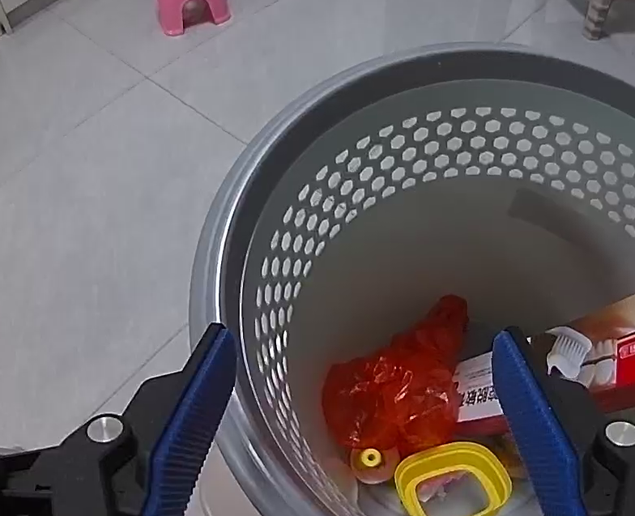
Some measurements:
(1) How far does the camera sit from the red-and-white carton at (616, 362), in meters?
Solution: 0.225 m.
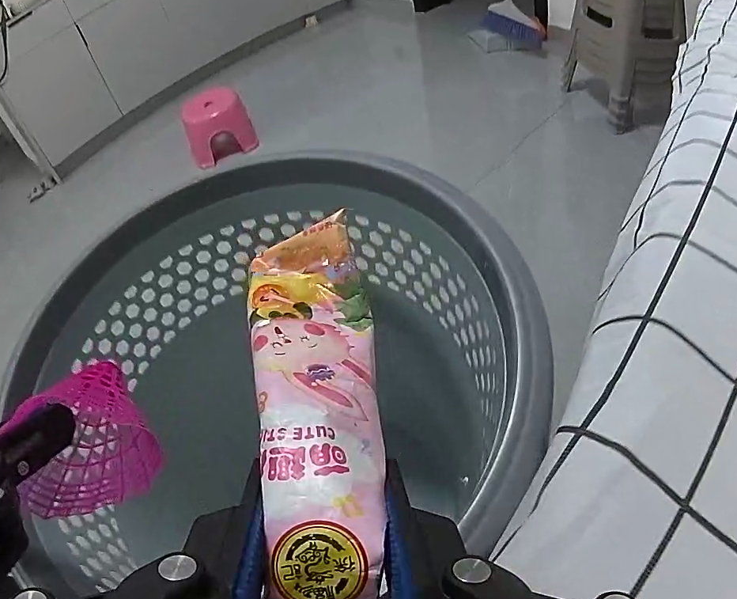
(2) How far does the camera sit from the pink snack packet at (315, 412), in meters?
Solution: 0.109 m.
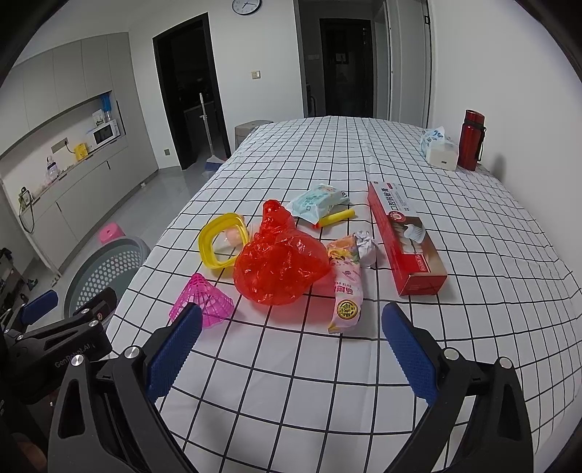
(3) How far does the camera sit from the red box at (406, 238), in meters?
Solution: 0.245 m.
